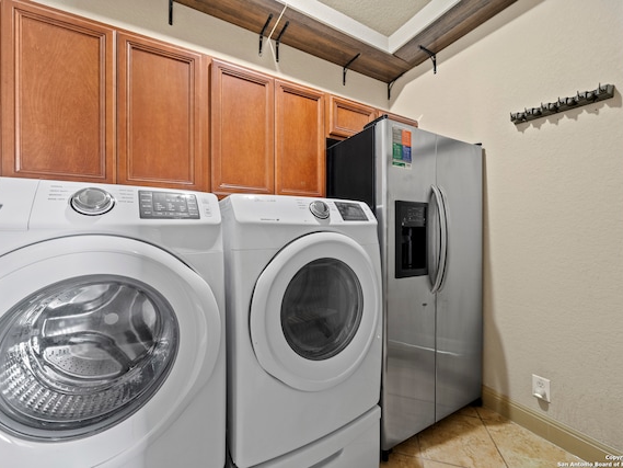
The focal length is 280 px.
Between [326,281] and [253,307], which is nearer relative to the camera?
[253,307]

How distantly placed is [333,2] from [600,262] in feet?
6.98

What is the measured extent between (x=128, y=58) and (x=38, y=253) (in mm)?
1114

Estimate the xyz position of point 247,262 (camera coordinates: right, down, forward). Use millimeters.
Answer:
(-212, 94, 906)

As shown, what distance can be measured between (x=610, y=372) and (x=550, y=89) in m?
1.42

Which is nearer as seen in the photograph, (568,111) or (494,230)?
(568,111)

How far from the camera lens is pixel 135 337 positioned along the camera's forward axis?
0.82 m

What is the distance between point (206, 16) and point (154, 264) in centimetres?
175

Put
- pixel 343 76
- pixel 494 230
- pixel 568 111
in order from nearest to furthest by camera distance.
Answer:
pixel 568 111
pixel 494 230
pixel 343 76

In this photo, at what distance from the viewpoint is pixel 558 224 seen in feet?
4.90

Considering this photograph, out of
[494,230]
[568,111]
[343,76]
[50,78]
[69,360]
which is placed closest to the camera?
[69,360]

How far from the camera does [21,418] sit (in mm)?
646

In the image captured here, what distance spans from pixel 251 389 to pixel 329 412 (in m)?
0.36

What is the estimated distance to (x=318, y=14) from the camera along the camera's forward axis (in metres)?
1.84

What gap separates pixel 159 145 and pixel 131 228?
0.78 metres

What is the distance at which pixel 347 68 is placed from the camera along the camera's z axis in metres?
2.29

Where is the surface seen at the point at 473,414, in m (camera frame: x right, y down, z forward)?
(0.98, 1.10, 1.72)

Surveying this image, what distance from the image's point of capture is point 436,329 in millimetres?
1541

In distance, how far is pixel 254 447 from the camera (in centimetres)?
91

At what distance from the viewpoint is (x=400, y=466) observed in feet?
4.36

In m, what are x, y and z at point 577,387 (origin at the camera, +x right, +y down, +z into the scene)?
(1.31, 0.76, 1.43)

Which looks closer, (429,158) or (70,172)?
(70,172)

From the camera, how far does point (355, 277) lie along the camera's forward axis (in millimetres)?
1159
